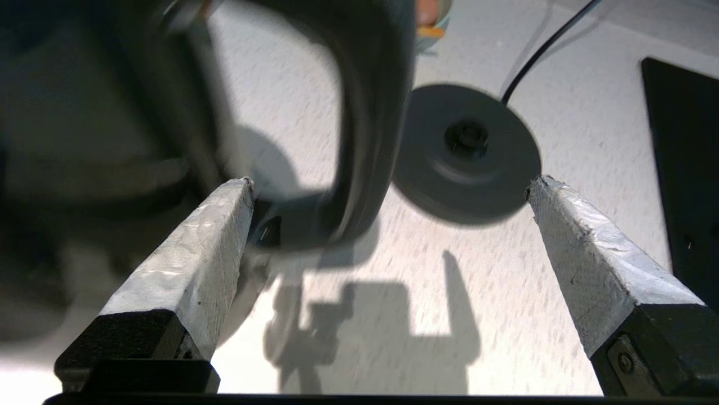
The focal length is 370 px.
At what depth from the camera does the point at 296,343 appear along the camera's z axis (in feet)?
0.747

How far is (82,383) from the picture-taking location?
64 millimetres

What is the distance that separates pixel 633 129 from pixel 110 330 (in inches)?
18.05

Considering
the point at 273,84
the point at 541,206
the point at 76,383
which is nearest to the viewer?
the point at 76,383

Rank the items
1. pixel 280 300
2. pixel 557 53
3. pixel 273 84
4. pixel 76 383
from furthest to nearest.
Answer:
pixel 557 53
pixel 273 84
pixel 280 300
pixel 76 383

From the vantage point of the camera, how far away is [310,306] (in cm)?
23.9

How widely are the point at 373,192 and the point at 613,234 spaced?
0.224 ft

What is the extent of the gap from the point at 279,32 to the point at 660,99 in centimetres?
41.2

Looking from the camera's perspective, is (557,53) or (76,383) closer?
(76,383)

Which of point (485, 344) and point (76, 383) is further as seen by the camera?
point (485, 344)

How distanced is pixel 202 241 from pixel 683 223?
0.398 meters

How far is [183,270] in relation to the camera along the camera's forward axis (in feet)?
0.273

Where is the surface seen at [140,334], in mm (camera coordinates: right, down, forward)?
(-42, 24, 68)

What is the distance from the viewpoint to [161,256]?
0.087 metres

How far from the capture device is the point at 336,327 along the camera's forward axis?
23.7cm

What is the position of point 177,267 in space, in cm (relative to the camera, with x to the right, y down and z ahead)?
(-4.2, 1.4, 8.4)

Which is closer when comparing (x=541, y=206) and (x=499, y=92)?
(x=541, y=206)

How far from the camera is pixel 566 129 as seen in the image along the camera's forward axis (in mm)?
357

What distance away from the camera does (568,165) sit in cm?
33.5

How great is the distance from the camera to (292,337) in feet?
0.751

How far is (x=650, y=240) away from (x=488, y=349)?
18.7 centimetres

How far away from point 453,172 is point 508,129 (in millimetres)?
78

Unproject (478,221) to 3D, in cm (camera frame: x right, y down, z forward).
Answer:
(9.2, 1.2, 28.5)
